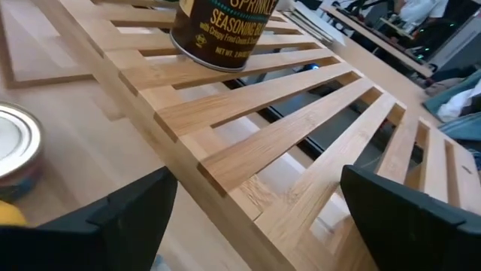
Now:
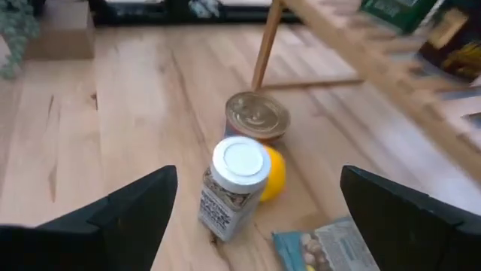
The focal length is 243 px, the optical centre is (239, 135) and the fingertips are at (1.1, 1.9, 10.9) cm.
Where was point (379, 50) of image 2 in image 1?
[104, 20]
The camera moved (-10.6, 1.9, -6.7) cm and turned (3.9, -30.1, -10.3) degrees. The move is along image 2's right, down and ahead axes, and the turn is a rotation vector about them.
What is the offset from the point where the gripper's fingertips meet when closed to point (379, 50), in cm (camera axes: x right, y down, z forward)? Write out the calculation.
Match in image 1: (104, 20)
Lens distortion: small
Without the rotation = (104, 20) rotated by (-3.9, 30.1, 10.3) degrees = (262, 42)
Parallax in x = 262 - 379 = -117 px
Pixels from centre = 262 - 239 = 23 px
Depth = (focal length · move right - pixels from centre · move ahead) / parallax = (243 · (-10.6) - 23 · (-6.7)) / (-117) = (-2575.8 - (-154.1)) / (-117) = -2421.7 / (-117) = 20.7 cm
Right of the camera = (x - centre x) · depth / focal length = (379 - 239) · 20.7 / 243 = 11.9 cm
Down from the camera = (y - centre y) · depth / focal length = (50 - 135) · 20.7 / 243 = -7.2 cm
Offset = (right, down, depth) - fingertips = (11.9, -7.2, 20.7) - (1.1, 1.9, 10.9) = (10.8, -9.1, 9.8) cm
If I closed now, would that point be between the fingertips? no
